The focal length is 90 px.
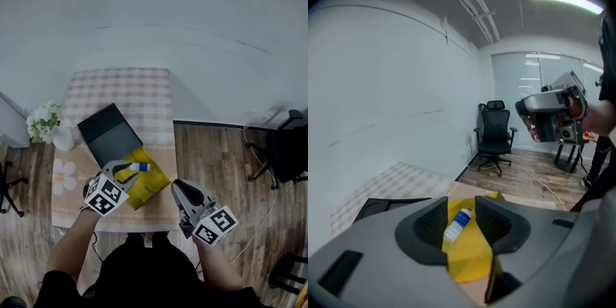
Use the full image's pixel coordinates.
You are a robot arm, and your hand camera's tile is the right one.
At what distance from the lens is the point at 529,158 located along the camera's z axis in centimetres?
174.7

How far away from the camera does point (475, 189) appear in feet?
1.099

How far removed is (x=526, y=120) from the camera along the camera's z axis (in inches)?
5.52

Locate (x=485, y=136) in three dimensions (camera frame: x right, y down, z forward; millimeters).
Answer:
(439, -335, 1676)

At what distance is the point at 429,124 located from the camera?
811 millimetres

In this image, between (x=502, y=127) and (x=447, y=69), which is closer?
(x=447, y=69)

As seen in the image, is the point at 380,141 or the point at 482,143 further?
the point at 482,143

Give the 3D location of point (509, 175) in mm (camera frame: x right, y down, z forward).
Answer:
(809, 361, 1424)

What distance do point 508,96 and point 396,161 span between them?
2.382m

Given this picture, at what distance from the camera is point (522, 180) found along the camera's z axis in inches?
50.23

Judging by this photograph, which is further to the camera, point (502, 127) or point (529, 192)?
point (502, 127)

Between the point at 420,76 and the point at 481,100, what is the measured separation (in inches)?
62.53

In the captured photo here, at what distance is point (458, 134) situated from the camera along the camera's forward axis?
50.69 inches

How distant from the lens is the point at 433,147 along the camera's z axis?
908 millimetres

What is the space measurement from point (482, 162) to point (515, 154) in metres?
0.837

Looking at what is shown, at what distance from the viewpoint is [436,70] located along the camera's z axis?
2.415 feet

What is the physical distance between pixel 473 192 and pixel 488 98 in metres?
2.288

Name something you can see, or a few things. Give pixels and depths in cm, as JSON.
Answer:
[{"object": "bottle", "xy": [459, 222], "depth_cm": 20.1}]
